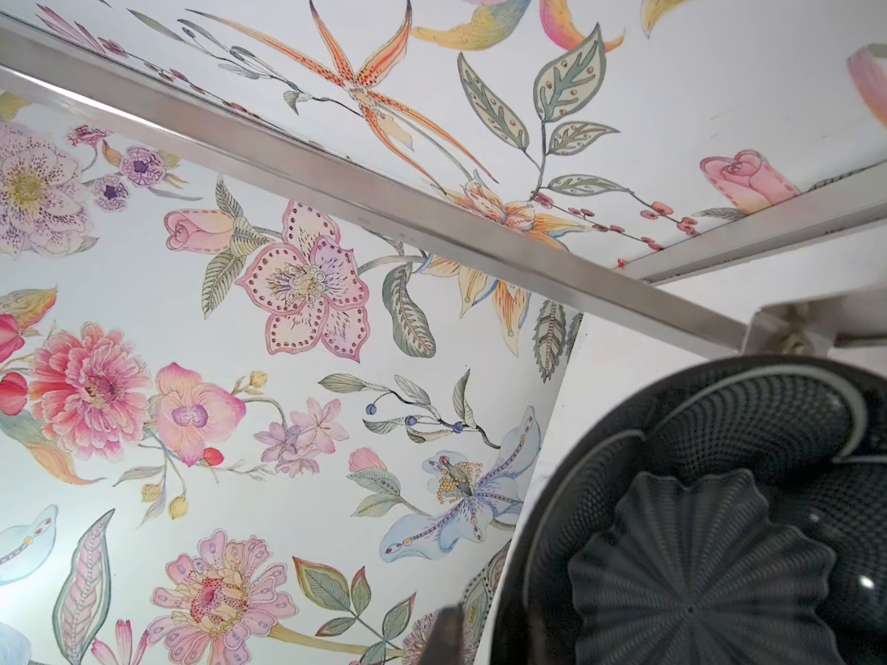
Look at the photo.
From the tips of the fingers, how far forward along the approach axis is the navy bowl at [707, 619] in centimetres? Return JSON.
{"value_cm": 2.2}
